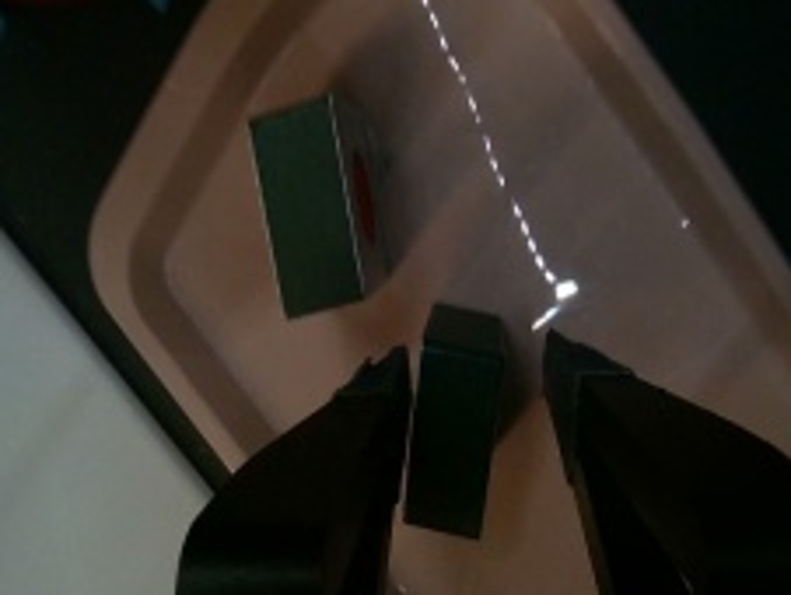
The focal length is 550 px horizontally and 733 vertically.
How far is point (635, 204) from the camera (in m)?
0.163
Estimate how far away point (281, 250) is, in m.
0.130
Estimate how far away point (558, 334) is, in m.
0.152
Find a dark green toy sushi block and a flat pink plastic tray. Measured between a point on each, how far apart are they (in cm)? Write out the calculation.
Dark green toy sushi block: at (467, 418), depth: about 13.0 cm
Flat pink plastic tray: at (666, 208), depth: about 16.2 cm
Difference across the image: about 7.3 cm
Depth difference = 16.2 - 13.0 = 3.2 cm
Distance = sqrt(difference across the image^2 + depth difference^2) = sqrt(7.3^2 + 3.2^2) = 8.0 cm
